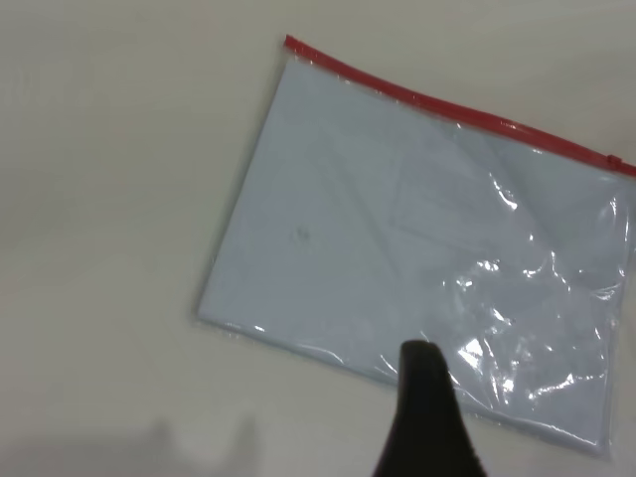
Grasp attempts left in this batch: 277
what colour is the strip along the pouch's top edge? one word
Red

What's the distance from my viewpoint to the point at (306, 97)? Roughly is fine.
~17 inches

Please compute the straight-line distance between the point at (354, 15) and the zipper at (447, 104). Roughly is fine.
~4 inches

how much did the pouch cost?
Can't tell the price from a photo.

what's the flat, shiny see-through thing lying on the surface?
a plastic zipper bag

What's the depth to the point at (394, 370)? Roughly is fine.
~15 inches

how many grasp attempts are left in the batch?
There are 277 grasp attempts left.

